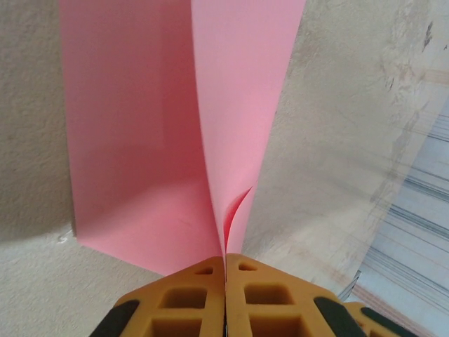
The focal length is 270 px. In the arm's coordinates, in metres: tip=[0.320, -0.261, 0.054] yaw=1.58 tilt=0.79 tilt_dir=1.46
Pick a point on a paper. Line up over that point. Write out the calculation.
Paper: at (133, 133)
Spot straight below the gripper: (167, 219)
Error right in the image ≈ -0.009 m
Error up in the image ≈ 0.041 m
Image right, in the arm's axes = (cos(yaw), sin(yaw)) = (cos(1.58), sin(1.58)) = (-0.009, 1.000)
Image up, in the arm's axes = (-sin(yaw), cos(yaw)) = (-1.000, -0.009)
Move = error right × image right + error up × image up = -0.009 × (-0.009, 1.000) + 0.041 × (-1.000, -0.009) = (-0.041, -0.009) m
Goal = tip + move = (0.320, -0.261) + (-0.041, -0.009) = (0.279, -0.270) m
Distance to move = √((-0.041)² + (-0.009)²) = 0.042 m
Lined up already (within 0.02 m)? 0.042 ≥ 0.02, so no
